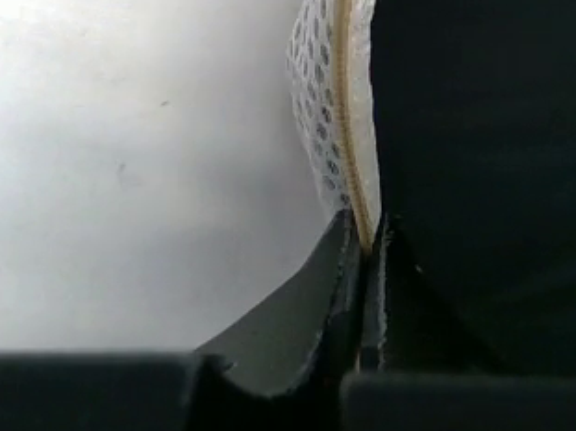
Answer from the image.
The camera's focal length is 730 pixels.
[request] How far into the scene is the surface at (x=452, y=91), counting from the camera, in cm?
[reply] 15.7 cm.
[request] Less than 30 cm between the lens and the surface at (x=137, y=12)? True or false?
[reply] True.
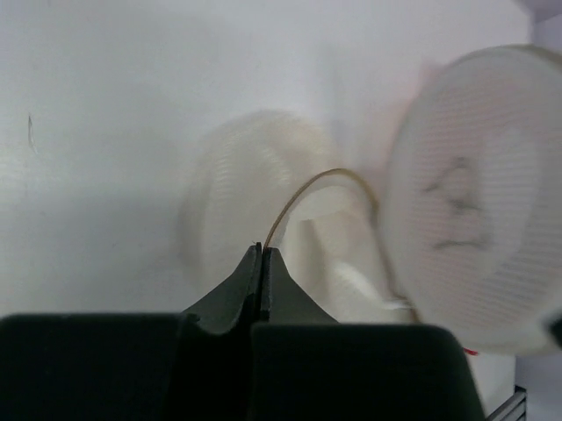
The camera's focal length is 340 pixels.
[request] How far into the scene is the surface at (x=273, y=173), counting from the camera, in cm?
[reply] 27.6 cm.
[request] Less than 50 cm between the lens and the surface at (x=468, y=172)? True or false?
[reply] True.
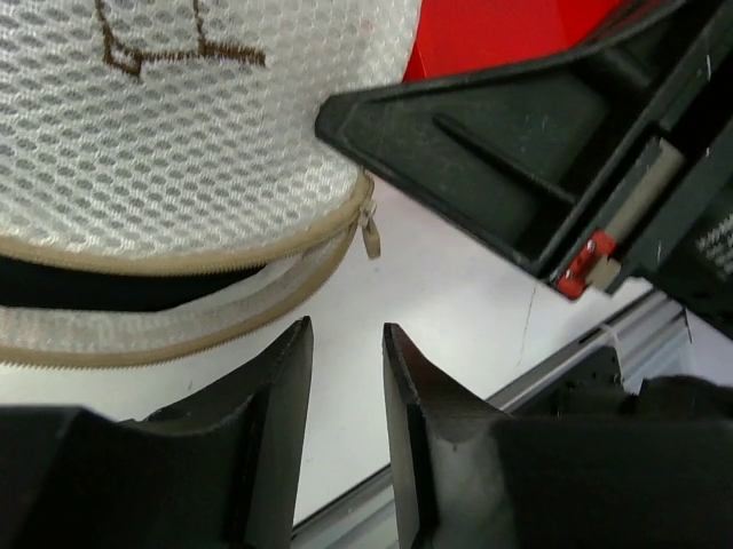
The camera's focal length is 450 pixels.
[request] How far into the scene is the surface at (x=103, y=259), counting from the camera, in cm?
[reply] 10.9 cm.
[request] Less than 71 cm between the lens and the surface at (x=438, y=229)? True or false?
[reply] True.
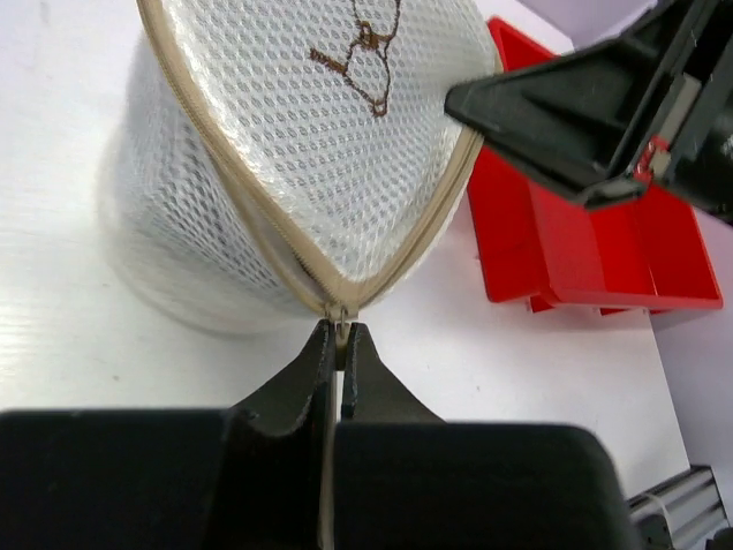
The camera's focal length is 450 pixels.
[request] How far into the scene is the surface at (x=355, y=123), counting from the camera, in cm?
[reply] 14.6 cm.
[request] Less than 60 cm between the lens and the surface at (x=195, y=332)? True or false?
[reply] True.
